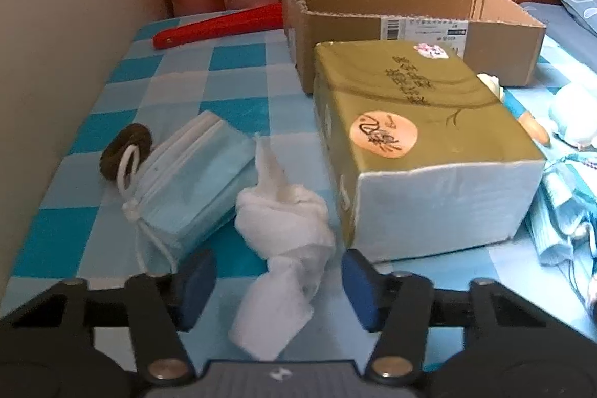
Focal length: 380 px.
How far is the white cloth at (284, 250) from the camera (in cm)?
17.1
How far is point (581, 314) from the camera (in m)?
0.139
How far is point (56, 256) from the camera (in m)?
0.195
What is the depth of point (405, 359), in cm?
6.1
